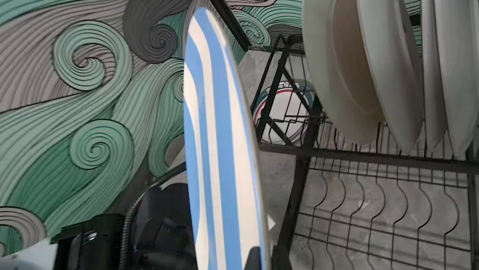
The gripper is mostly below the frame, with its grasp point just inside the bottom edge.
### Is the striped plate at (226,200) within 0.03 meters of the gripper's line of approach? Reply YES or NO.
YES.

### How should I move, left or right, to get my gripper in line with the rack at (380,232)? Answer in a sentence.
From the hand's current position, the rack at (380,232) is to the right.

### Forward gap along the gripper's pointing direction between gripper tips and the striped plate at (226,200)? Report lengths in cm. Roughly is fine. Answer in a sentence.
Projected onto the approach axis, the distance from the fingertips to the striped plate at (226,200) comes to 3 centimeters.

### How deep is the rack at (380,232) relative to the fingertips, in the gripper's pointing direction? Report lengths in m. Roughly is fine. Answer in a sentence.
Looking down the gripper's axis, the fingertips are behind the rack at (380,232) by 0.26 meters.

